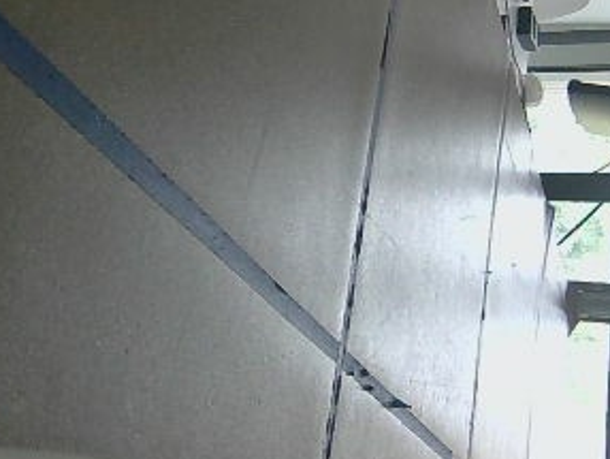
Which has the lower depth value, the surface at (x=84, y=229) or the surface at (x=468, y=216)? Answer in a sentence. Of the two, the surface at (x=84, y=229) and the surface at (x=468, y=216), the one nearest the camera is the surface at (x=84, y=229).
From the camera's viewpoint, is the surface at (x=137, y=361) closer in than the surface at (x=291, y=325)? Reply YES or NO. YES
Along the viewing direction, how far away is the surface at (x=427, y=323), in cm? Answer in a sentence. In camera coordinates, the surface at (x=427, y=323) has a depth of 68.0 cm.
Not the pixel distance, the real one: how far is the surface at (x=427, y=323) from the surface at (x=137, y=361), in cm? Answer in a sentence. The segment joining the surface at (x=427, y=323) and the surface at (x=137, y=361) has a length of 40.4 cm.
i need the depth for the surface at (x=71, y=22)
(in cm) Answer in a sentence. Along the camera's viewing axis, the surface at (x=71, y=22) is 25.5 cm out.
